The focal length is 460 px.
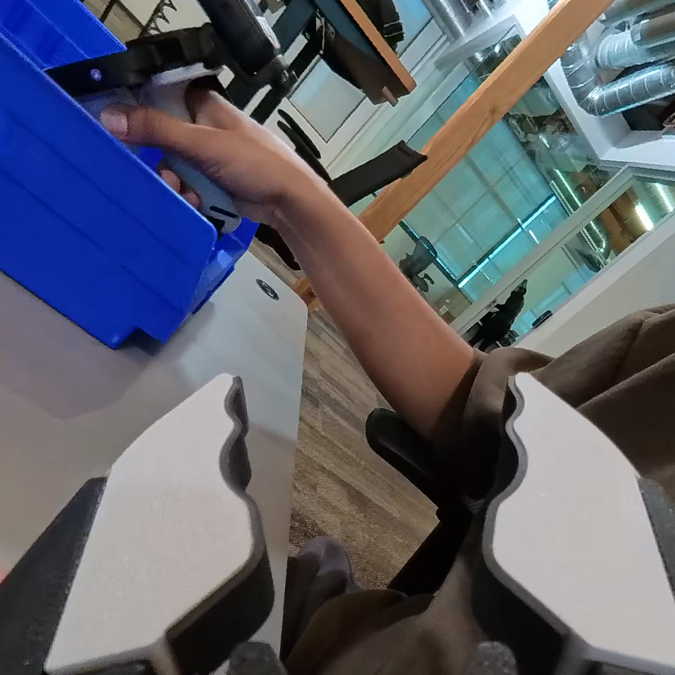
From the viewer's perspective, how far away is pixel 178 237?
0.26 meters

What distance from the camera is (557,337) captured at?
2936 millimetres

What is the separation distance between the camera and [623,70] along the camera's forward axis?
3.65 m

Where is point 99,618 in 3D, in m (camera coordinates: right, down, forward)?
(-0.033, 0.039, 0.062)

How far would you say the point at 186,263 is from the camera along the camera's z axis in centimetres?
26.1

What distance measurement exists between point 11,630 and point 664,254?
342.8 cm

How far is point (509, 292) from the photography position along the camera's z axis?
13.223 feet

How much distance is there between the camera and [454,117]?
9.014 feet

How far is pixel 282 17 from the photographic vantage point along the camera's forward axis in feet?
5.16

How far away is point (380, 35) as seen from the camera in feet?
4.95

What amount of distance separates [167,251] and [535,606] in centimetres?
24.5

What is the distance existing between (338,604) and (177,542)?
275mm

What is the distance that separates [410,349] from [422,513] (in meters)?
2.06

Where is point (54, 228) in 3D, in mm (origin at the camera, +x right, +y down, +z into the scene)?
(-140, -51, 261)

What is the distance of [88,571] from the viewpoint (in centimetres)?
7.0

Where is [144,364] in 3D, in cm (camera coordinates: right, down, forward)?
(-11.8, 2.0, 30.2)
